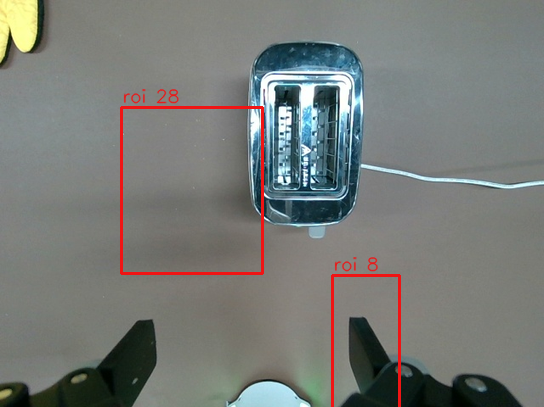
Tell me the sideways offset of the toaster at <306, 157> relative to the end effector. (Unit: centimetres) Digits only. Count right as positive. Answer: 5.8
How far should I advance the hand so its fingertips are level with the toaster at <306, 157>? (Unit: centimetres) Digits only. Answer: 29.6
